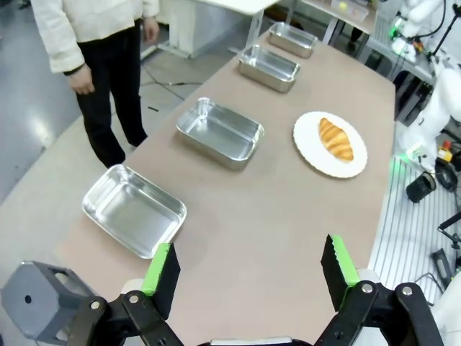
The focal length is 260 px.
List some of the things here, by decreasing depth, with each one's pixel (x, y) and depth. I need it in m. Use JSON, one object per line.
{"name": "silver metal tray", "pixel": [300, 43], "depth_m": 0.965}
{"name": "silver metal tray", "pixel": [259, 64], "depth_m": 0.825}
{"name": "black cylindrical object", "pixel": [425, 184], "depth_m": 0.752}
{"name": "white plate", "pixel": [307, 140], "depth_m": 0.670}
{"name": "croissant", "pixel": [333, 138], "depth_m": 0.654}
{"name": "silver metal tray", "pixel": [230, 138], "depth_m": 0.636}
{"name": "silver metal tray", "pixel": [141, 215], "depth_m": 0.506}

